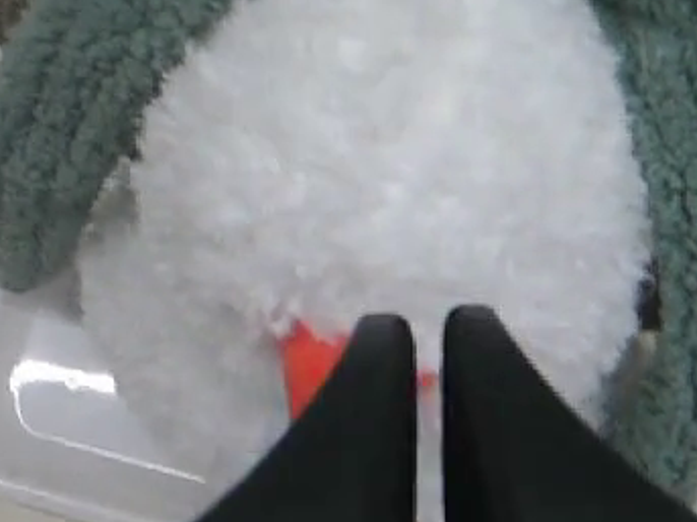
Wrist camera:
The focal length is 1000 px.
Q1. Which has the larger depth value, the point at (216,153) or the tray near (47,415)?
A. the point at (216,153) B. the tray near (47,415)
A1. B

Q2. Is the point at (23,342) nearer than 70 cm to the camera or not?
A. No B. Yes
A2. B

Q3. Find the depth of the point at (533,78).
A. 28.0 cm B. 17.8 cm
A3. B

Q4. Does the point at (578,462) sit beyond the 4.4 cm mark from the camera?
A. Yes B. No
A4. A

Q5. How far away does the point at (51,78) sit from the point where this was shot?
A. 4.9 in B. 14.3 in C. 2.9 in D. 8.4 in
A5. D

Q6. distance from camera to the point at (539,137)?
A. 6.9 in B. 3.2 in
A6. A

